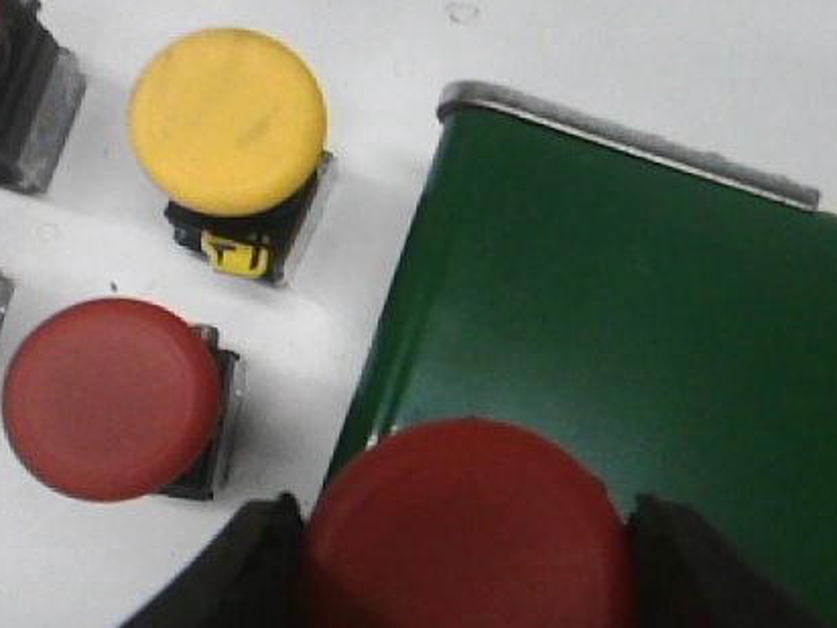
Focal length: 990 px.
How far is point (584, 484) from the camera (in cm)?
12.3
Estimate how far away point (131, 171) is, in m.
0.265
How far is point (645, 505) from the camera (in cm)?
12.5
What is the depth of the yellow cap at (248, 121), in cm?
19.1
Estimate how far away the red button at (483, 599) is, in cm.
11.7
